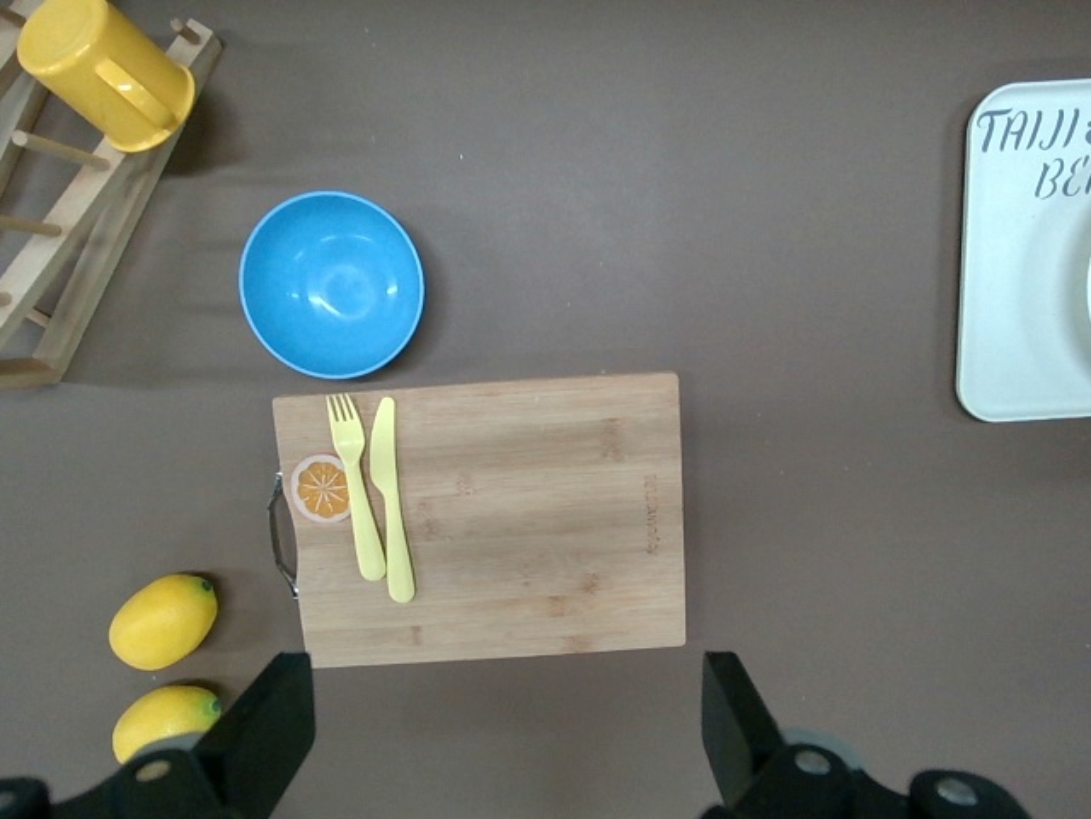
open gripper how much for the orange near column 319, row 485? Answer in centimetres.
approximately 4.7 centimetres
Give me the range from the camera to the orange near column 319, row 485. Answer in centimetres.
approximately 54.0 centimetres
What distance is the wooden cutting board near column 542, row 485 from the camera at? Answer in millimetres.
approximately 545 millimetres
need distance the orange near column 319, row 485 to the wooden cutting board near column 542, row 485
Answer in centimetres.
approximately 18.3 centimetres
